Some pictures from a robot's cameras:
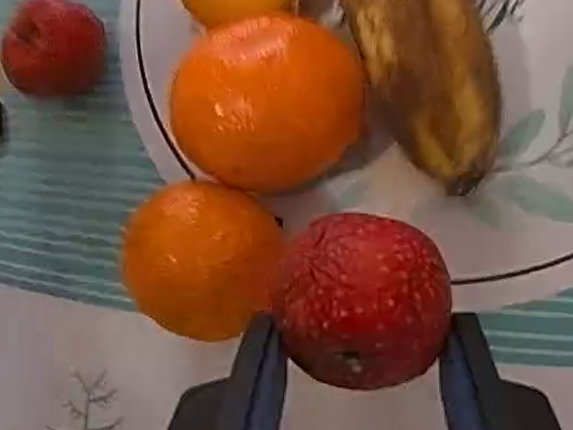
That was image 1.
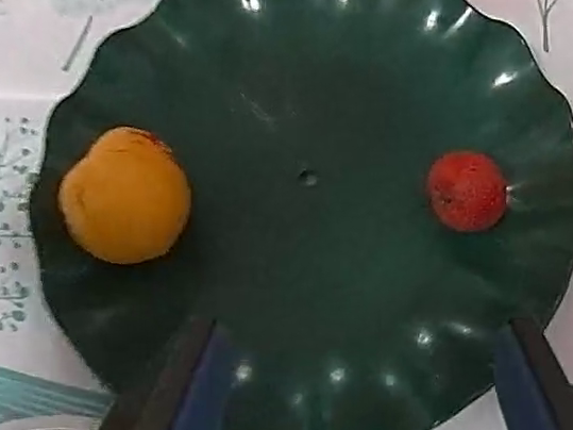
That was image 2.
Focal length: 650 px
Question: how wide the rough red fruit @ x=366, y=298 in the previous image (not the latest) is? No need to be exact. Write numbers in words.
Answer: Three centimetres.

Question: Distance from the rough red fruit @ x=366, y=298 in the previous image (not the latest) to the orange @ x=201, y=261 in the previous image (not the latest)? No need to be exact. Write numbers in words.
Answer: Five centimetres.

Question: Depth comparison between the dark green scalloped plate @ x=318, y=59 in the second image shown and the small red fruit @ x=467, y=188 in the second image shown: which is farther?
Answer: The dark green scalloped plate.

